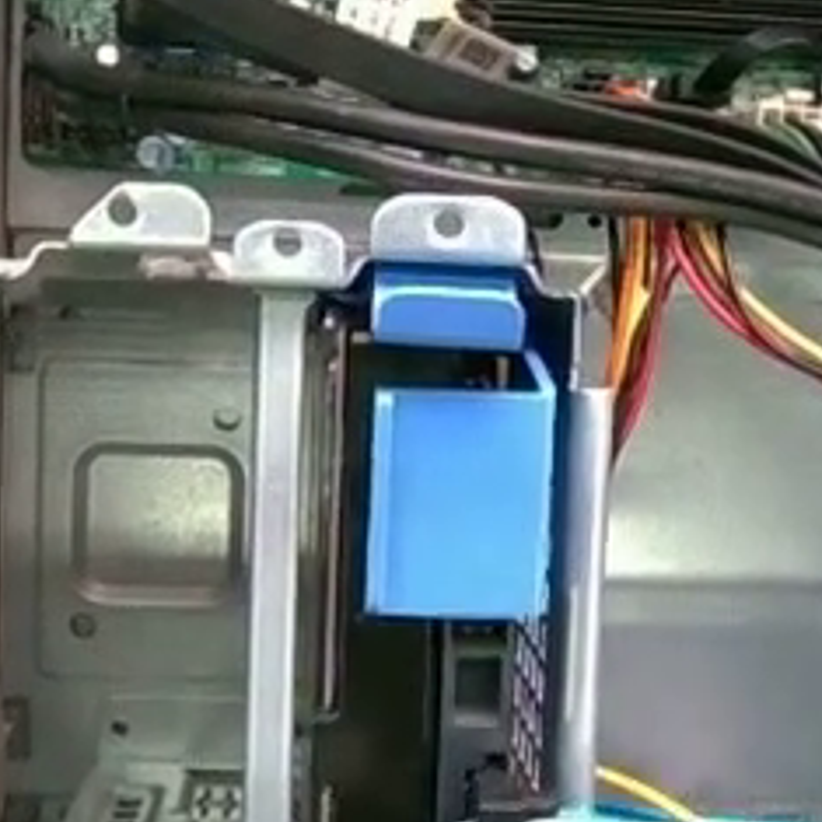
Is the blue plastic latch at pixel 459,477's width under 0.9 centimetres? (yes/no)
no
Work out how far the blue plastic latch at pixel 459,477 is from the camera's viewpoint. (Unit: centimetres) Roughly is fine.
16 centimetres
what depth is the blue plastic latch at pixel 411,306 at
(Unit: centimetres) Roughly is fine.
15 centimetres
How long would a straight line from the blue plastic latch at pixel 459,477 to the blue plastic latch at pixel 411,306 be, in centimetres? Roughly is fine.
2 centimetres
